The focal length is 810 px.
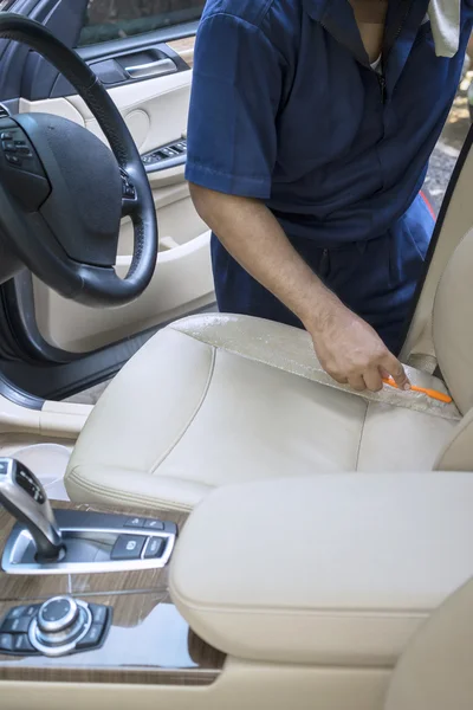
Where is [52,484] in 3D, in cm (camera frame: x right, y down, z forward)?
(-32, 23, 142)

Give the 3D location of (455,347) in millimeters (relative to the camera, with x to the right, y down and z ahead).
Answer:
(287, -10, 1059)

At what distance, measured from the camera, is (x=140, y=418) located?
1043mm

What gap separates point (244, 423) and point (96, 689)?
0.41 metres

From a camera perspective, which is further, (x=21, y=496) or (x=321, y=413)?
(x=321, y=413)

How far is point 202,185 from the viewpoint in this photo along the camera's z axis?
1.13 meters

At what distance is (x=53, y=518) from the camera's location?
0.82m

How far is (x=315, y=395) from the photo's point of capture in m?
1.11

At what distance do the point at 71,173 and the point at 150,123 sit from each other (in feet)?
2.75

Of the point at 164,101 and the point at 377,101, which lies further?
the point at 164,101

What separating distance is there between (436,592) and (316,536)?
105mm

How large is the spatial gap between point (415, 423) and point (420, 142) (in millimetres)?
456

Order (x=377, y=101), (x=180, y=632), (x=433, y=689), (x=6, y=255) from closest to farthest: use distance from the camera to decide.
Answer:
(x=433, y=689)
(x=180, y=632)
(x=6, y=255)
(x=377, y=101)

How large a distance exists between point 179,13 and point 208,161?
3.53 feet

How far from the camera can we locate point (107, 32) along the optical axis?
1.83 meters

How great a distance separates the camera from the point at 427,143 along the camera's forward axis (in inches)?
49.8

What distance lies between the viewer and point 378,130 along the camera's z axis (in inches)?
47.0

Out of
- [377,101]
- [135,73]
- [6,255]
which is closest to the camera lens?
[6,255]

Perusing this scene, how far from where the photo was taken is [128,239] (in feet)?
5.89

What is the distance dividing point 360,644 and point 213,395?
507mm

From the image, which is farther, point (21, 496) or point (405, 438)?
point (405, 438)

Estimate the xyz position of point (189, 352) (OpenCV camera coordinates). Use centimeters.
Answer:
(-7, 0, 115)

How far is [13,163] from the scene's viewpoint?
97cm
